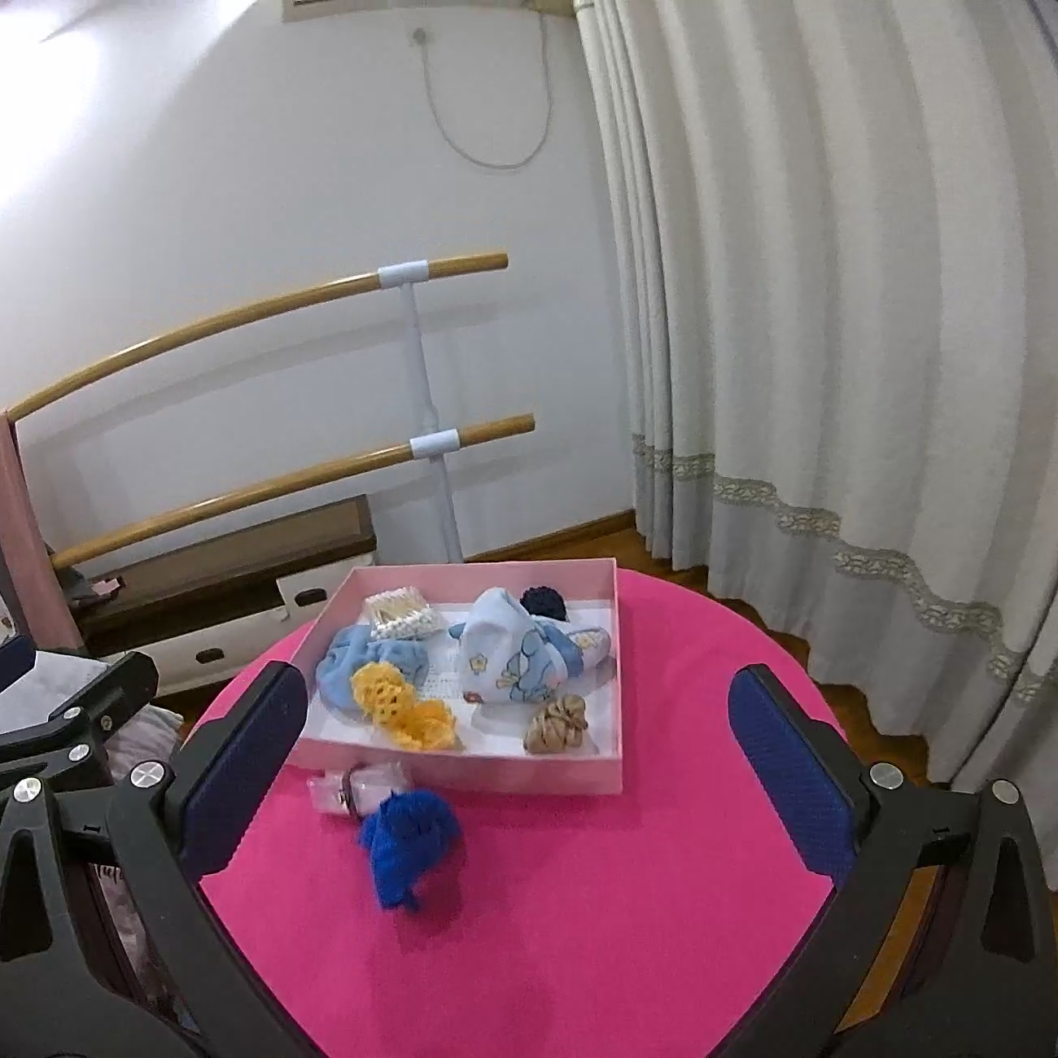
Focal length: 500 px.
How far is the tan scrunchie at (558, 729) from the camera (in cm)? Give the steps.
Physical span: about 4.2 cm
Edges: (529, 727), (585, 720)
Span in the image = sqrt((585 - 529)^2 + (727 - 720)^2) = 56 px
Distance = focal length * physical span / span in the image = 500 * 4.2 / 56 = 37.5 cm
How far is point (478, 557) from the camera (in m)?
2.028
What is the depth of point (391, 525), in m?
1.817
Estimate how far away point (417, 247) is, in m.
1.452
